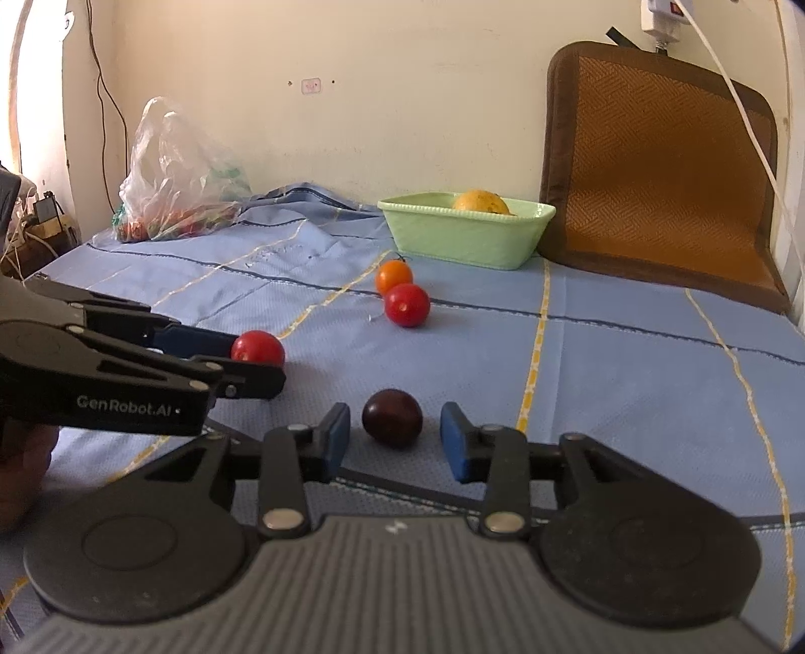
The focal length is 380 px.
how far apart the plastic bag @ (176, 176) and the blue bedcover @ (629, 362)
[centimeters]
59.7 cm.

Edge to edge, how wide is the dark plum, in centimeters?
2.5 cm.

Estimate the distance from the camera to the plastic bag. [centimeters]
46.5 cm.

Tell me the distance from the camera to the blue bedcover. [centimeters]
19.5 cm.

